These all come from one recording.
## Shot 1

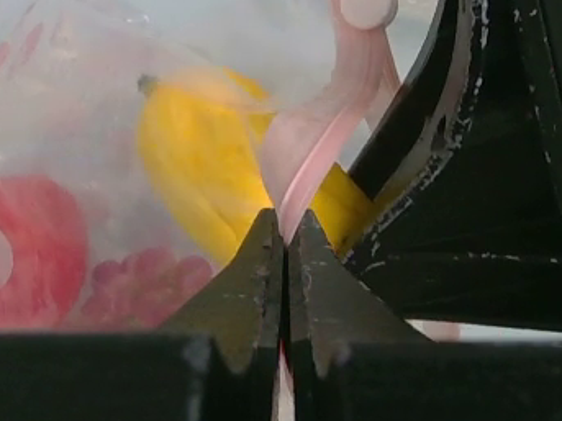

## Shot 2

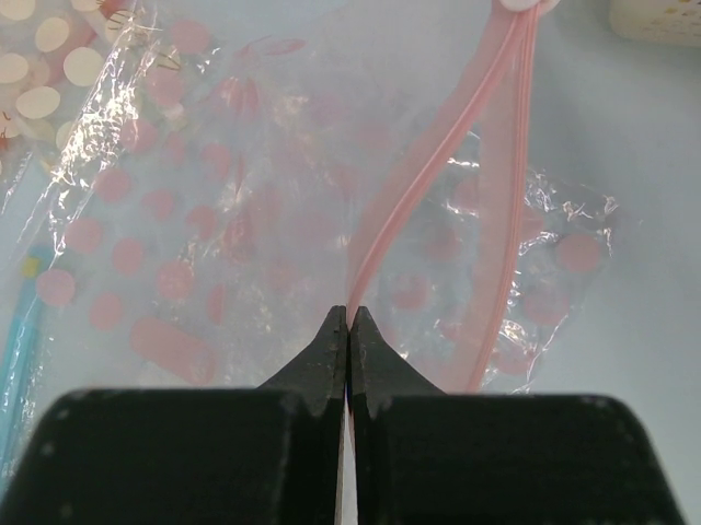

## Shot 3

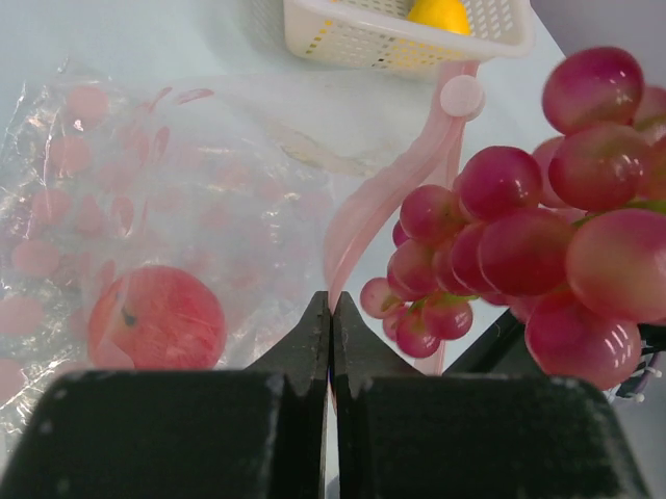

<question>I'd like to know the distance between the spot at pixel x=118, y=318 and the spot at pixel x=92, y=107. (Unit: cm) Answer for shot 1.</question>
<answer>Roughly 11.5 cm.</answer>
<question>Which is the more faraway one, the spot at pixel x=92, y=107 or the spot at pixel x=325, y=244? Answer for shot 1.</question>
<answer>I'd go with the spot at pixel x=92, y=107.</answer>
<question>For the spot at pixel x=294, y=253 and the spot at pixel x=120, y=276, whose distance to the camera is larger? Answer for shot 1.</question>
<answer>The more distant is the spot at pixel x=120, y=276.</answer>
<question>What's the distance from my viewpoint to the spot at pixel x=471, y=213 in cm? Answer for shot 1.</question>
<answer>Close to 14.8 cm.</answer>
